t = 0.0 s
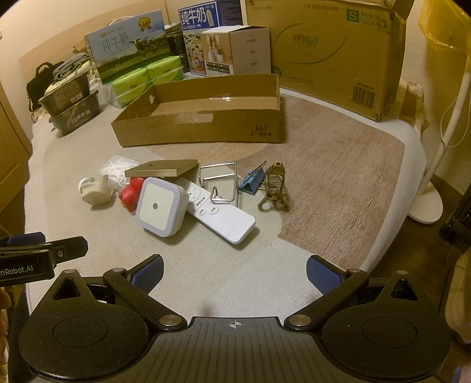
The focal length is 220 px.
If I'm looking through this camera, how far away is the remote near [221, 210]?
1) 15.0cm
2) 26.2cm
2
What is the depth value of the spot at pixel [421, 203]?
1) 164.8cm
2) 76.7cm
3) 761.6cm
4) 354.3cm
2
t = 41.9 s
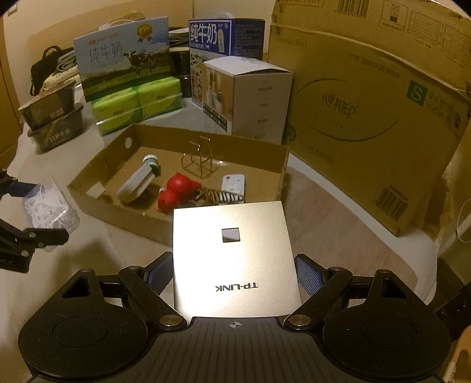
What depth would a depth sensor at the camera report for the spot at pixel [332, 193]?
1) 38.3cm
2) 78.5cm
1
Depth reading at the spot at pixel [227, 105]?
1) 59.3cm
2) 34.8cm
2
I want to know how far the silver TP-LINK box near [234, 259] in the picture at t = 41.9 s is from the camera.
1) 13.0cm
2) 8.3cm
1
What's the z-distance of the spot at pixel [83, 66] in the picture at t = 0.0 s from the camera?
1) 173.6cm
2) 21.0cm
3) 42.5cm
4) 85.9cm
4
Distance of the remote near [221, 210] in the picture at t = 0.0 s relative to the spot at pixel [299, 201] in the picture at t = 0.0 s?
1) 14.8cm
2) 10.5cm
2
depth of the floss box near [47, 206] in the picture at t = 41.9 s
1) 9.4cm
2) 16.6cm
2
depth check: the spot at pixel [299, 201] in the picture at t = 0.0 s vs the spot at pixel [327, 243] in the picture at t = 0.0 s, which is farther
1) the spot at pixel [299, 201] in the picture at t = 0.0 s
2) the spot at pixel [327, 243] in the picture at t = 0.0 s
1
